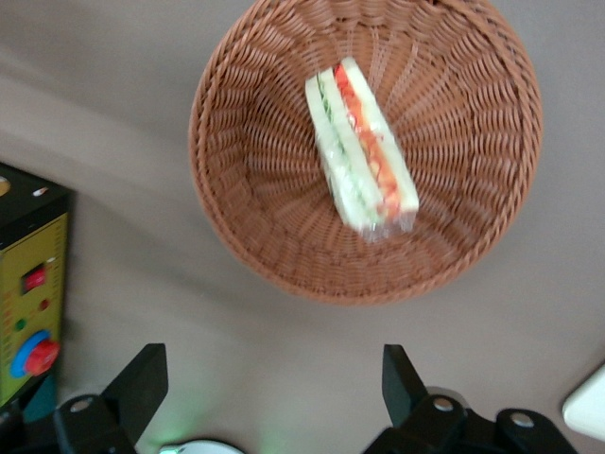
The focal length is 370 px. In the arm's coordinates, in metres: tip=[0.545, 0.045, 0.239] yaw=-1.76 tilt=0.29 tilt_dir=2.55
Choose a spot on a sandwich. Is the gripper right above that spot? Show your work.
Sandwich: pixel (359, 148)
Going straight down, the gripper lands at: (317, 189)
Offset right in the picture ~ 0.037 m
Offset up in the picture ~ 0.058 m
Picture right, in the arm's axes = (cos(yaw), sin(yaw)) = (cos(-1.76), sin(-1.76)) = (-0.188, -0.982)
Picture up, in the arm's axes = (-sin(yaw), cos(yaw)) = (0.982, -0.188)
Move = offset right * picture right + offset up * picture up = 0.037 * (-0.188, -0.982) + 0.058 * (0.982, -0.188) = (0.050, -0.047) m
Goal = tip + move = (0.545, 0.045) + (0.050, -0.047) = (0.595, -0.002) m
Distance to move = sqrt(0.050**2 + (-0.047)**2) = 0.069 m
Lined up (within 0.02 m)? 0.069 >= 0.02, so no
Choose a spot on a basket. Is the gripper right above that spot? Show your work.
Basket: pixel (247, 218)
Going straight down, the gripper lands at: (317, 189)
Offset right in the picture ~ -0.071 m
Offset up in the picture ~ -0.028 m
Picture right, in the arm's axes = (cos(yaw), sin(yaw)) = (cos(-1.76), sin(-1.76)) = (-0.188, -0.982)
Picture up, in the arm's axes = (-sin(yaw), cos(yaw)) = (0.982, -0.188)
Move = offset right * picture right + offset up * picture up = -0.071 * (-0.188, -0.982) + (-0.028) * (0.982, -0.188) = (-0.014, 0.075) m
Goal = tip + move = (0.545, 0.045) + (-0.014, 0.075) = (0.531, 0.120) m
Distance to move = sqrt((-0.014)**2 + 0.075**2) = 0.076 m
Lined up (within 0.02 m)? 0.076 >= 0.02, so no
